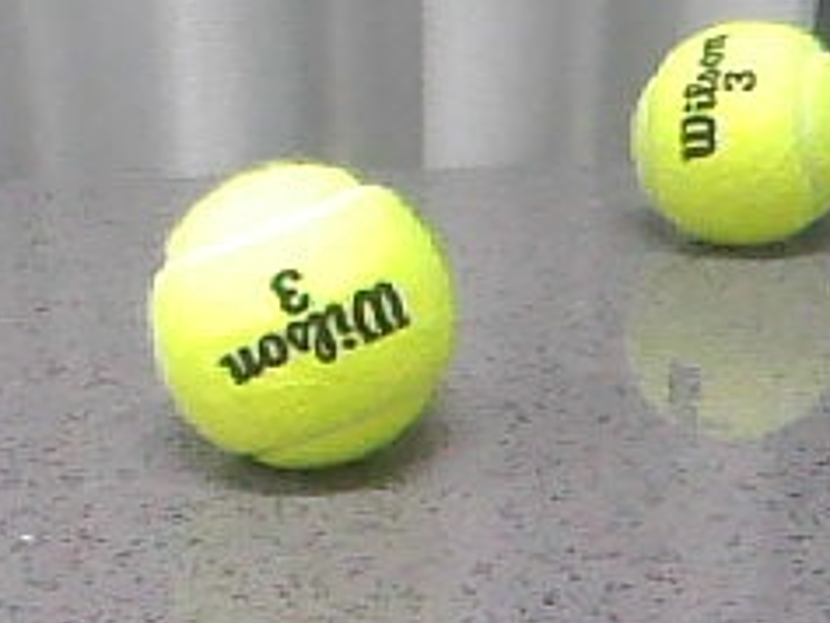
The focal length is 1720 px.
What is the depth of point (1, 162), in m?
0.67
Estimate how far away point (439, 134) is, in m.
0.65
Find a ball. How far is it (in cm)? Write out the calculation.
Location: (747, 117)
Endpoints: (747, 22), (747, 243)
Span in pixels = 243 − 22 = 221 px
Actual span ≈ 6.4 cm
Distance = focal length × actual span / span in pixels = 1720 × 6.4 / 221 = 49.8 cm
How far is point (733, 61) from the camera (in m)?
0.50
